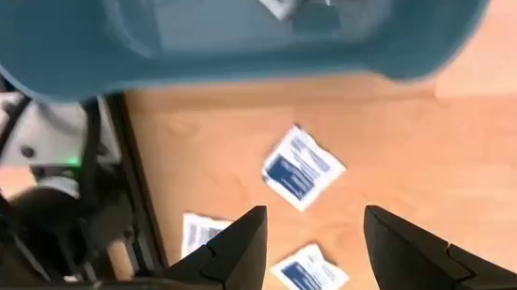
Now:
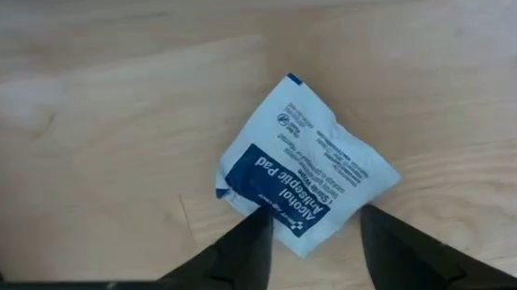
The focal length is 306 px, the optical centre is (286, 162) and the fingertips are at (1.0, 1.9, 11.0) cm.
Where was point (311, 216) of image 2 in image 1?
[306, 189]
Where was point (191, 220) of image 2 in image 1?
[248, 186]
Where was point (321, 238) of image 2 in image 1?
[309, 202]
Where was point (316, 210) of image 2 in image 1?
[308, 186]
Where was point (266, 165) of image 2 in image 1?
[285, 164]
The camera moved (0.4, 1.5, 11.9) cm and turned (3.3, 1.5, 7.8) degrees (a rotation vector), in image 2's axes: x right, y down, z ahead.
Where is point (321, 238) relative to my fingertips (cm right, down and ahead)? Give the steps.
Same point in image 1: (309, 202)
Lens distortion: small
Corrected for the turn = (309, 202) rotated by (-3.3, -1.5, -7.8) degrees = (308, 217)
Shift in y = 217 - 238 = -21 px
Pixels from centre = 217 - 162 = 55 px
Depth = (focal length * move down - pixels from centre * move ahead) / shift = (306 * 1.5 - 55 * 11.9) / (-21) = (459 - 654.5) / (-21) = -195.5 / (-21) = 9.3 cm
Right of the camera = (x - centre x) * depth / focal length = (321 - 286) * 9.3 / 306 = 1.1 cm
Down from the camera = (y - centre y) * depth / focal length = (238 - 162) * 9.3 / 306 = 2.3 cm
From the fingertips = (right, down, depth) - fingertips = (1.1, 2.3, 9.3) - (1.0, 1.9, 11.0) = (0.1, 0.4, -1.7) cm
Is that point where the fingertips would close? yes
